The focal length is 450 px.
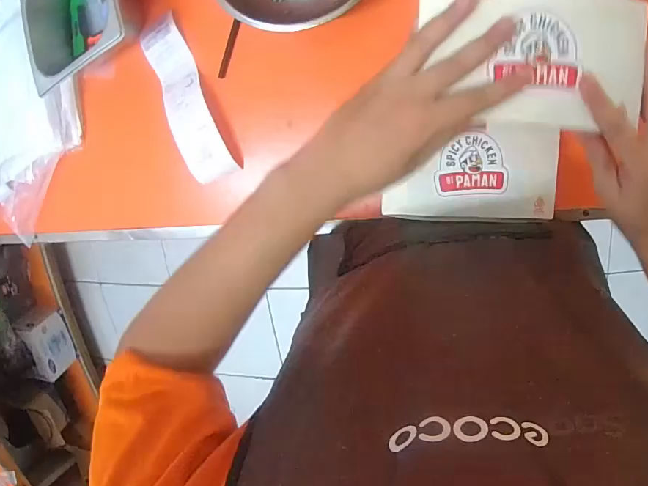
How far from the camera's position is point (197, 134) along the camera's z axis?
1.708 ft

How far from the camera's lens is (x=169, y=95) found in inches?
20.54

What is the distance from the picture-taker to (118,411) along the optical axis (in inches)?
11.55

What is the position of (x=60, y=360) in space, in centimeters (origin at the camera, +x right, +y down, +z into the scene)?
(-121.7, 53.2, 173.1)

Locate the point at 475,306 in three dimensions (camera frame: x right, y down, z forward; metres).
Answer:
(0.102, 0.045, 0.294)

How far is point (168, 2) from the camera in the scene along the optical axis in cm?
50.0

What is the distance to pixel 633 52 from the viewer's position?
0.852 feet

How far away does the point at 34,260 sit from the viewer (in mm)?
1746

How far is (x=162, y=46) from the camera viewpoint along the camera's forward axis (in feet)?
1.662

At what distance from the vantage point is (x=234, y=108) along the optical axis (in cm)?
52.2

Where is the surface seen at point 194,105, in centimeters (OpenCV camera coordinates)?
(-16.4, -16.0, 51.5)

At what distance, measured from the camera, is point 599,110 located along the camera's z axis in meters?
0.282
